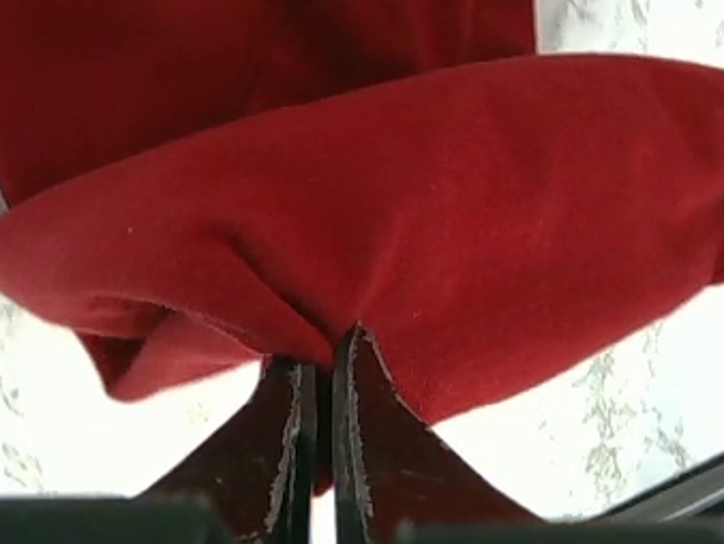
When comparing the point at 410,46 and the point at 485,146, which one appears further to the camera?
the point at 410,46

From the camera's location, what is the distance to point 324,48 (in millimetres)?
270

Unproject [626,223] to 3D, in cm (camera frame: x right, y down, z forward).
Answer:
(6.1, -1.1, 19.5)

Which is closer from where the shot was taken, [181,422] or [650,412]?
[181,422]

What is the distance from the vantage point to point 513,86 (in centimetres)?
18.3

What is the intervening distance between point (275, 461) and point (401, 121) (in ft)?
0.329

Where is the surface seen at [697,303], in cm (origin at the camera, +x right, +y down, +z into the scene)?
(19.3, 1.7, 48.9)

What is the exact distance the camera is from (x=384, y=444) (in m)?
0.090

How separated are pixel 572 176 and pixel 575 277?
2.3 cm

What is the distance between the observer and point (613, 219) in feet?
0.631

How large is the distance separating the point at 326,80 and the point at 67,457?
0.164m

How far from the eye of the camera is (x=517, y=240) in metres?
0.178

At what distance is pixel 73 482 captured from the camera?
30.9 cm

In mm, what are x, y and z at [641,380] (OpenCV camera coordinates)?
(161, 62, 491)

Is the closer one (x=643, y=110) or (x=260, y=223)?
(x=260, y=223)

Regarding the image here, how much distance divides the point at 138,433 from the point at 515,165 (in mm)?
200

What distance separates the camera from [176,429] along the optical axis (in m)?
0.324

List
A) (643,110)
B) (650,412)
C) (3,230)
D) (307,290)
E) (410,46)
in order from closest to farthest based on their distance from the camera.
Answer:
(307,290) < (643,110) < (3,230) < (410,46) < (650,412)

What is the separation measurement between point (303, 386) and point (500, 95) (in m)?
0.097

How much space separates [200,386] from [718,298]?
1.068 feet

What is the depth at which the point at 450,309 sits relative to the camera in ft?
0.571

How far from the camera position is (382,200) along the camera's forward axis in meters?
0.159

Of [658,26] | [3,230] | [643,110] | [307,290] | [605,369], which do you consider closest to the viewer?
[307,290]
